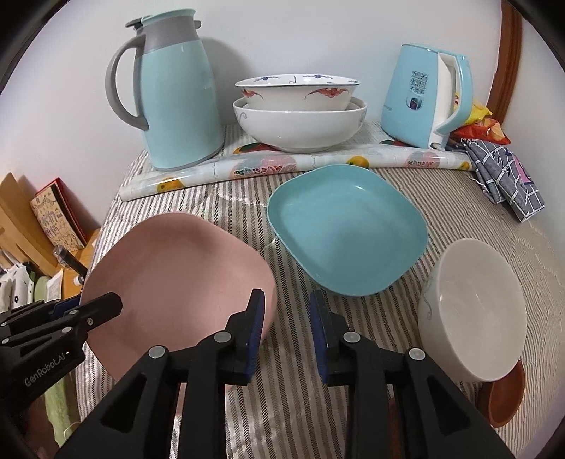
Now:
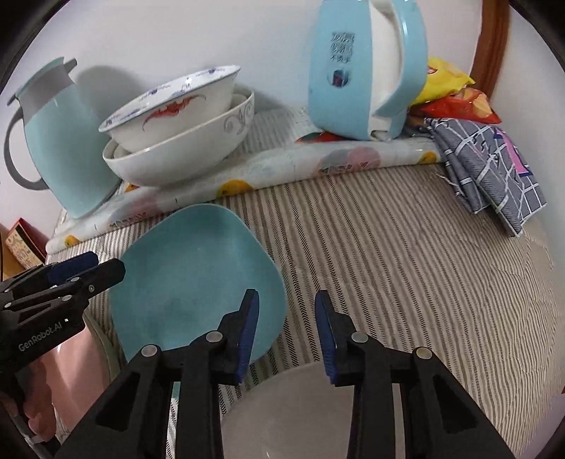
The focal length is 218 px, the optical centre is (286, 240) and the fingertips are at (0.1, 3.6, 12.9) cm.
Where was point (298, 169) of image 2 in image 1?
[397, 158]
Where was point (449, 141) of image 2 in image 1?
[478, 154]
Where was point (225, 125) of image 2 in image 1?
[360, 117]
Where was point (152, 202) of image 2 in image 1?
[290, 158]
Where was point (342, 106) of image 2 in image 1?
[413, 122]
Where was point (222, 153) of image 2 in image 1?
[346, 136]
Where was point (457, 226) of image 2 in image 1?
[486, 210]
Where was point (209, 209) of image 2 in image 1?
[354, 168]
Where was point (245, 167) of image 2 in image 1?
[363, 150]
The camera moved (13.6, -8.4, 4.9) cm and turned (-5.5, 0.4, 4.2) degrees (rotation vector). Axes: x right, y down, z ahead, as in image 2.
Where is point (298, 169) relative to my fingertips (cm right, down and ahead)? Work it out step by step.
In image 1: (397, 158)
Lens distortion: too large to triangulate
Depth: about 21.0 cm
Right of the camera: about 1.2 cm
Down from the camera: about -7.1 cm
Offset = (right, down, depth) - fingertips = (1.2, -7.1, 21.0) - (0.1, 3.6, 12.9) = (1.1, -10.7, 8.1) cm
Would the fingertips close on that exact spot? no
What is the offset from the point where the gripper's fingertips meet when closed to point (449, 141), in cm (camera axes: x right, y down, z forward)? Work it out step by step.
In image 1: (478, 154)
Lens distortion: too large to triangulate
Depth: about 19.4 cm
Right of the camera: about 20.4 cm
Down from the camera: about -12.4 cm
Offset = (right, down, depth) - fingertips = (20.4, -12.4, 19.4) - (0.1, 3.6, 12.9) = (20.3, -16.0, 6.5) cm
Would the fingertips close on that exact spot? no
